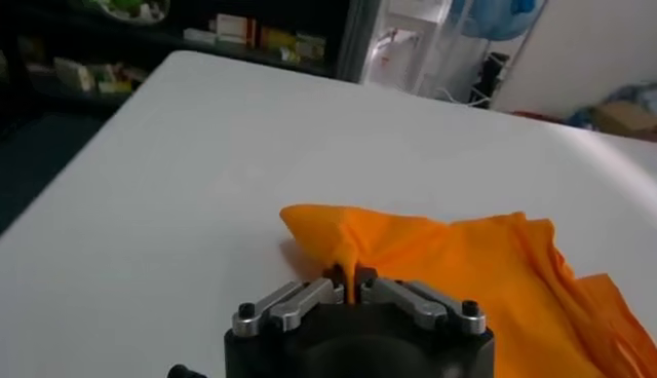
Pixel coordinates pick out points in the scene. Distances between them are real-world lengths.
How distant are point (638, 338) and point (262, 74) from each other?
0.558 m

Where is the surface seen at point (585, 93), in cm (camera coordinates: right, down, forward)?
(157.5, -61.5, 205.5)

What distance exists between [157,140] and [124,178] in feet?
0.228

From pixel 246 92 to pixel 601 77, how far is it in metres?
2.363

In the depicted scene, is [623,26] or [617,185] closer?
[617,185]

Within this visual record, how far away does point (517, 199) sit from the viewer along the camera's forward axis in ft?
1.421

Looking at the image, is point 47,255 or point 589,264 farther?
point 589,264

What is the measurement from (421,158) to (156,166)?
0.322 meters

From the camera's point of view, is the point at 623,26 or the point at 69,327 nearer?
the point at 69,327

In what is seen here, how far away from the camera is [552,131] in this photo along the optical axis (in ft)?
2.129

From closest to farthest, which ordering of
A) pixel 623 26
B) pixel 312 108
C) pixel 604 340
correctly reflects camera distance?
pixel 604 340 < pixel 312 108 < pixel 623 26

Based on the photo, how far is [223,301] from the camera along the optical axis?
0.791ft

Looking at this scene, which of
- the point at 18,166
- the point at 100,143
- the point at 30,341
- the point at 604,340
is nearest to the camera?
the point at 30,341

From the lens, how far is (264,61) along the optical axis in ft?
5.013

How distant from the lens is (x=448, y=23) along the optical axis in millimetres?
1585

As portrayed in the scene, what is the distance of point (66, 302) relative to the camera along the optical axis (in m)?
0.216

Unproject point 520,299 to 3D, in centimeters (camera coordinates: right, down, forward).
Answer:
(16.7, 9.1, 29.2)

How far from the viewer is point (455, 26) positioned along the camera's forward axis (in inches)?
60.69

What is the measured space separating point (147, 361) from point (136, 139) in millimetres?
242

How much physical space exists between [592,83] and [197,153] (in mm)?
2469

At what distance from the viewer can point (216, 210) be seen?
30.6 centimetres

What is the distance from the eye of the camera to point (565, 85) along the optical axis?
200.8 cm

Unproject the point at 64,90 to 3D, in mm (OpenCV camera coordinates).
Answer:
(-1280, -500, 1623)
